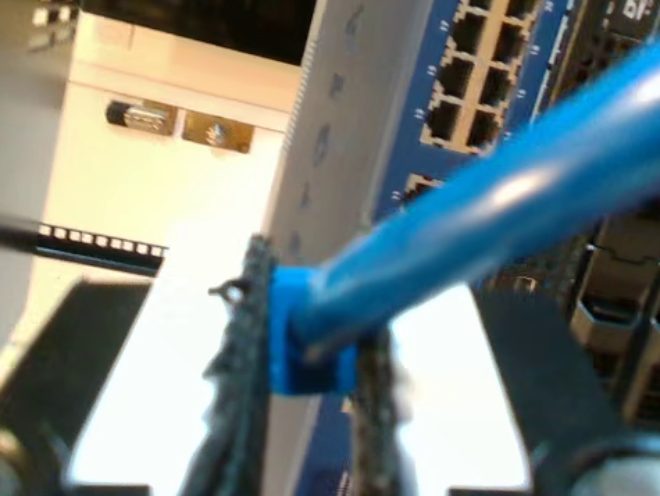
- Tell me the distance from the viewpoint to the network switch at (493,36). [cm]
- 27.8 centimeters.
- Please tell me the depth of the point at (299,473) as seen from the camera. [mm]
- 332 millimeters.
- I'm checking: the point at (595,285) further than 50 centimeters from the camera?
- No.
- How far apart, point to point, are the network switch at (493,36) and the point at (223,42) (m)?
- 2.421 meters.
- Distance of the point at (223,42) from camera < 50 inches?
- No.
